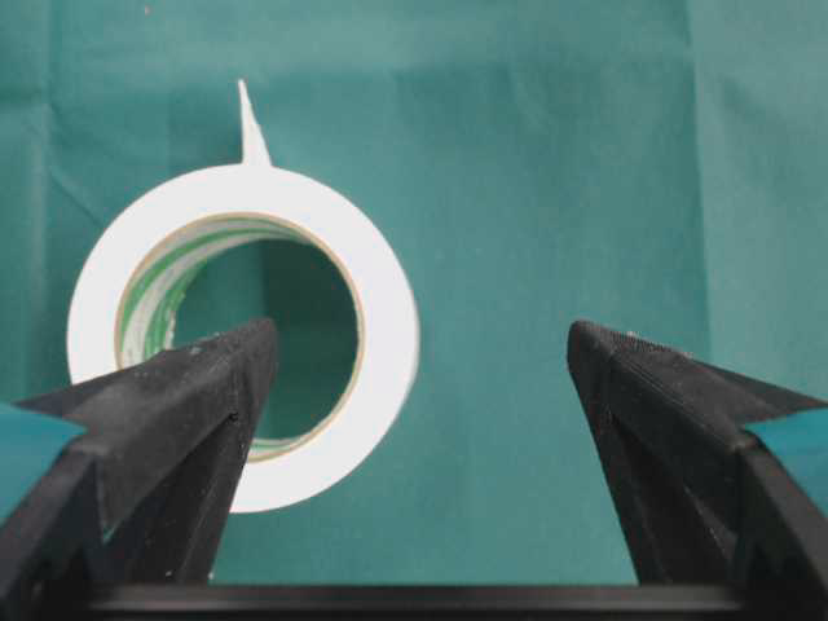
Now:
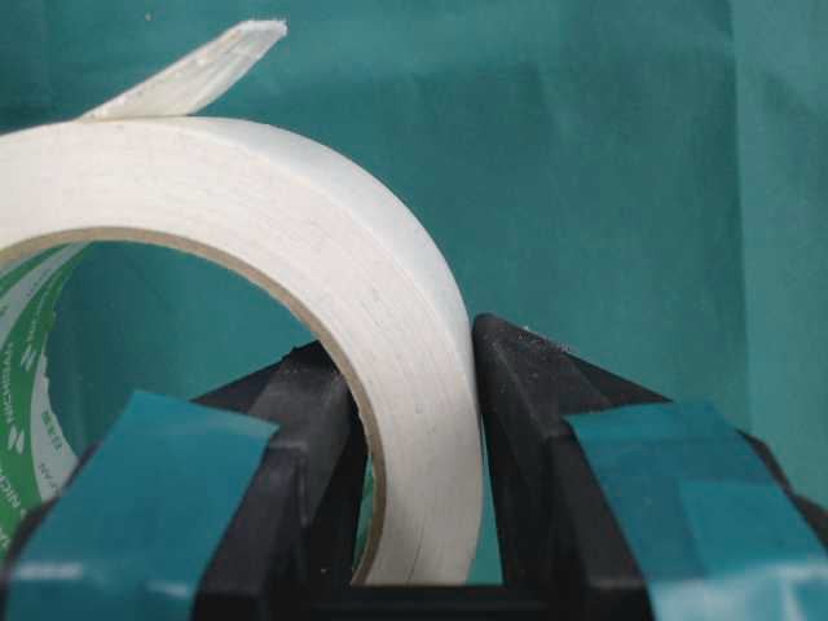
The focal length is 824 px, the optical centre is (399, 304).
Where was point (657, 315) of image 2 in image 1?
[621, 301]
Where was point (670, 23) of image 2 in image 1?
[633, 31]
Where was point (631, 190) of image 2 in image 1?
[596, 182]
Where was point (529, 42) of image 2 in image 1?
[502, 45]
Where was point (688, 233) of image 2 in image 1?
[651, 223]
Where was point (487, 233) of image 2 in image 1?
[456, 218]
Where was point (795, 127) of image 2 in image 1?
[751, 127]
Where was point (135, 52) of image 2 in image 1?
[130, 41]
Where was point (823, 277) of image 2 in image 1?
[782, 269]
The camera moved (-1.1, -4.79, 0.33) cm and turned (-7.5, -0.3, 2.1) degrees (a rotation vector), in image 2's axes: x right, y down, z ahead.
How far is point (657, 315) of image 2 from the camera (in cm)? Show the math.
In image 1: (621, 301)
Lens distortion: small
Without the rotation = (621, 301) rotated by (7.5, 0.3, -2.1) degrees = (626, 184)
Parallax in y = 184 - 315 = -131 px
Pixels from centre = 184 - 304 = -120 px
Depth = (focal length * move down - pixels from centre * move ahead) / parallax = (824 * (-4.79) - (-120) * 0.33) / (-131) = (-3946.96 - (-39.6)) / (-131) = -3907.36 / (-131) = 29.8 cm
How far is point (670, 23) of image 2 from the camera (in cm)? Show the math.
In image 1: (633, 31)
Lens distortion: small
Without the rotation = (633, 31) rotated by (7.5, 0.3, -2.1) degrees = (638, -105)
Parallax in y = -105 - 23 = -128 px
Pixels from centre = -105 - 304 = -409 px
Depth = (focal length * move down - pixels from centre * move ahead) / parallax = (824 * (-4.79) - (-409) * 0.33) / (-128) = (-3946.96 - (-134.97)) / (-128) = -3811.99 / (-128) = 29.8 cm
